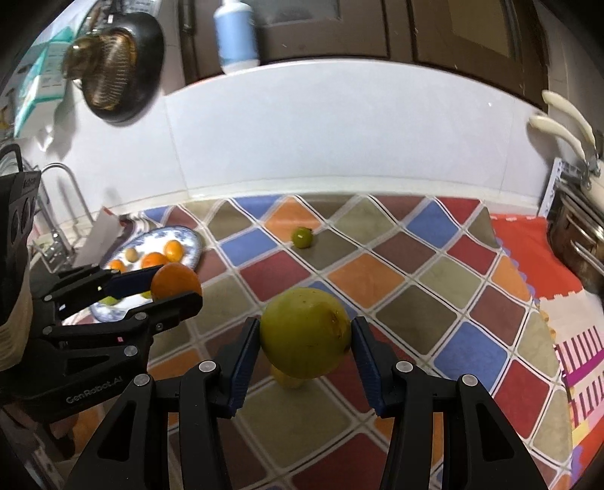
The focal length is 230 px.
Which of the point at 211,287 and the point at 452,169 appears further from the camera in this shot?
the point at 452,169

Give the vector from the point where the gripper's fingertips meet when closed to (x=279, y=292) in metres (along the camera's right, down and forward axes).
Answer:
(-0.030, 0.000, 0.125)

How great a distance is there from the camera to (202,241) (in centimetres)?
34.5

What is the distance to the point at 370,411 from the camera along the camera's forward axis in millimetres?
148

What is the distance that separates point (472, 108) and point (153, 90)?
51.0 centimetres

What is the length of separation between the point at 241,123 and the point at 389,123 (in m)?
0.219

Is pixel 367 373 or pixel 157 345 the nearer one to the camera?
pixel 367 373

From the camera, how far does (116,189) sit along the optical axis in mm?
381

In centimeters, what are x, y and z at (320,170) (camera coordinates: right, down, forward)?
(2.3, -13.7, 34.3)

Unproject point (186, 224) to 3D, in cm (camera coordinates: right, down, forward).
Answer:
(-21.6, -6.2, 38.0)

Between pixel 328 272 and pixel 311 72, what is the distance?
10.74 inches

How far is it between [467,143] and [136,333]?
0.447 m

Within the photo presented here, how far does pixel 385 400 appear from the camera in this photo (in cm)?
6.4

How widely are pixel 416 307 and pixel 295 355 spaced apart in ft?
0.552

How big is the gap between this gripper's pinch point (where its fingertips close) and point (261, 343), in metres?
0.030

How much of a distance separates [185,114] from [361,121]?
27.6 centimetres

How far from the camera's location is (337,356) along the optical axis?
0.107 meters

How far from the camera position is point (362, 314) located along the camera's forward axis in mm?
221

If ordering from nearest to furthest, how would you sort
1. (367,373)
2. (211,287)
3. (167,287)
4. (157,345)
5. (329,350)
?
(367,373), (329,350), (167,287), (157,345), (211,287)

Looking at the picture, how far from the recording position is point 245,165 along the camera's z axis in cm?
34.5

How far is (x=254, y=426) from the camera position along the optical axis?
0.145m

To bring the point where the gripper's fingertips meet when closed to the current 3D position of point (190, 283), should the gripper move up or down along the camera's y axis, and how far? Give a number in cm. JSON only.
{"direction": "up", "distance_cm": 1.9}

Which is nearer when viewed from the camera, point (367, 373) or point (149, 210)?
point (367, 373)

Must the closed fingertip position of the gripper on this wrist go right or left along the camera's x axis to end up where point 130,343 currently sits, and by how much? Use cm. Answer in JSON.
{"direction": "left", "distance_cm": 8.7}

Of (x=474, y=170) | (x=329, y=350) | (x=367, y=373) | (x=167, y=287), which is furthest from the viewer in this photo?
(x=474, y=170)

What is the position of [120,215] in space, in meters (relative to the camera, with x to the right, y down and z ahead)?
(-0.416, -0.098, 0.394)

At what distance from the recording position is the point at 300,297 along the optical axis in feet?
0.368
